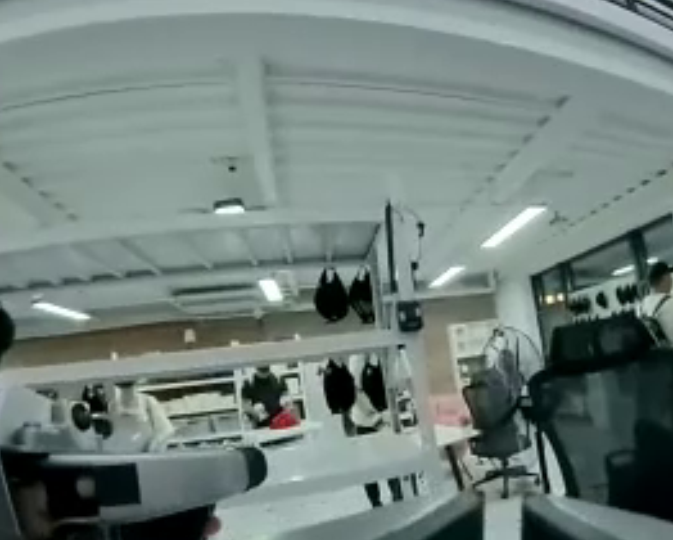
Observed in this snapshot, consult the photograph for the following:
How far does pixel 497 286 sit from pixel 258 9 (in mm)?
3919

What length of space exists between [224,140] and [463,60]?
62.82 inches

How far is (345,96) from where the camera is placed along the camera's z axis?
87.39 inches

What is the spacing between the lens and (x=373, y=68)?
6.452 ft

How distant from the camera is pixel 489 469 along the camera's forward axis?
319.2 cm

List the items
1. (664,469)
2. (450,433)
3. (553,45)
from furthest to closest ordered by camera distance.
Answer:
(450,433), (553,45), (664,469)

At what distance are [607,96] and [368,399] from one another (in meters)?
2.022

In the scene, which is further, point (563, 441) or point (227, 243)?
point (227, 243)

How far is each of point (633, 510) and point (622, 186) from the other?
366.8 centimetres

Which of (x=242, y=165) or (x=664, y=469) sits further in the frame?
(x=242, y=165)

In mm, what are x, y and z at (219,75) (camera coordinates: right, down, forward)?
(-643, -974, 2020)

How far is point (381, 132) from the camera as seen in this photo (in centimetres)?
255.0

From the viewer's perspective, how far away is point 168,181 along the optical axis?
9.866ft

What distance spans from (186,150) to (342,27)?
156.5cm

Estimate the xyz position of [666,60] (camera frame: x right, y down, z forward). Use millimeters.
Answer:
(1770, -1333, 1561)

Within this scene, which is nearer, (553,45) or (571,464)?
(571,464)

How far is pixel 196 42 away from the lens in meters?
1.500

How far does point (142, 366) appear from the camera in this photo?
1.154 metres

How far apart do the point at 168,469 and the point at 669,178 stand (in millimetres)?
4282

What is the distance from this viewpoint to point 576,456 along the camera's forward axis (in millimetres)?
879

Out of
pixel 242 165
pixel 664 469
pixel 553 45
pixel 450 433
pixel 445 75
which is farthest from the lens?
pixel 242 165

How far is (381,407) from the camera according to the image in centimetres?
170.6

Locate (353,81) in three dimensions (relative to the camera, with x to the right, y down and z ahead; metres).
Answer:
(0.040, -1.027, 2.097)
